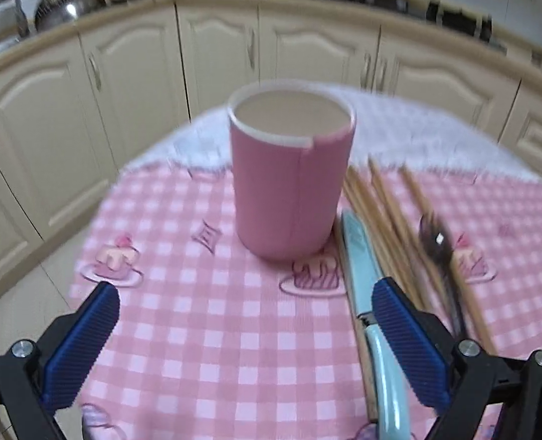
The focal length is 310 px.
The scene depth at the pink checked cloth seen at (232, 341) is eight inches.
The scene depth at the blue-handled knife seen at (361, 261) is nine inches.
The scene depth at the pink cup seen at (290, 171) is seven inches.
